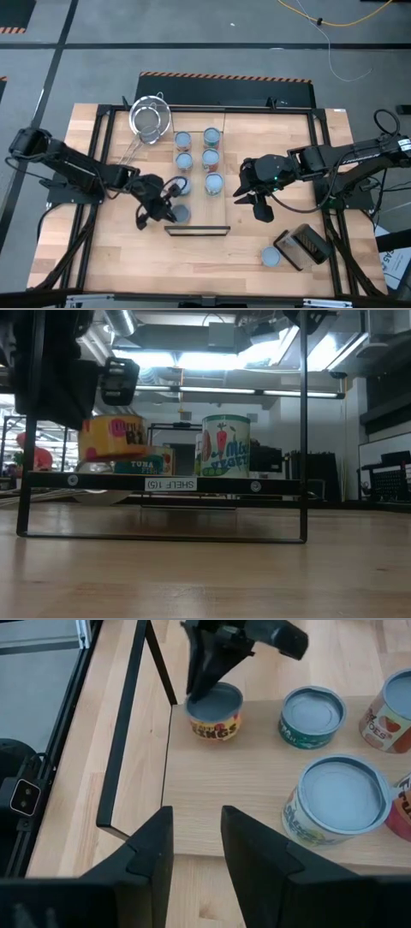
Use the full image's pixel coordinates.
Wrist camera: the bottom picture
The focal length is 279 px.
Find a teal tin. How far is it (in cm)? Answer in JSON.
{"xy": [312, 716], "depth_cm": 30.7}
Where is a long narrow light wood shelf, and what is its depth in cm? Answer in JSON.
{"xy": [243, 800], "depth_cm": 30.8}
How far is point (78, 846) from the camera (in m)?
0.371
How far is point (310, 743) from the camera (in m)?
0.306
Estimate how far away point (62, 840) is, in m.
0.379
